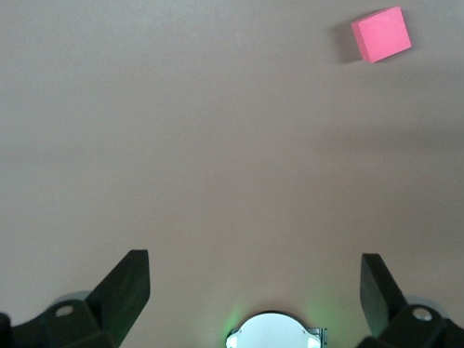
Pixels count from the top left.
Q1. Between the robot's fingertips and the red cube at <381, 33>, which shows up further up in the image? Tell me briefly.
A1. In the image, the red cube at <381, 33> appears further up.

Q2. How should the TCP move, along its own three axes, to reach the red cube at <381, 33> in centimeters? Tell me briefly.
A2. Shift 15.2 centimetres right, 17.4 centimetres up and 34.8 centimetres forward.

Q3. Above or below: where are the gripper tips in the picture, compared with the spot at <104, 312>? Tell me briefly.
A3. The gripper tips appear above the spot at <104, 312> in the picture.

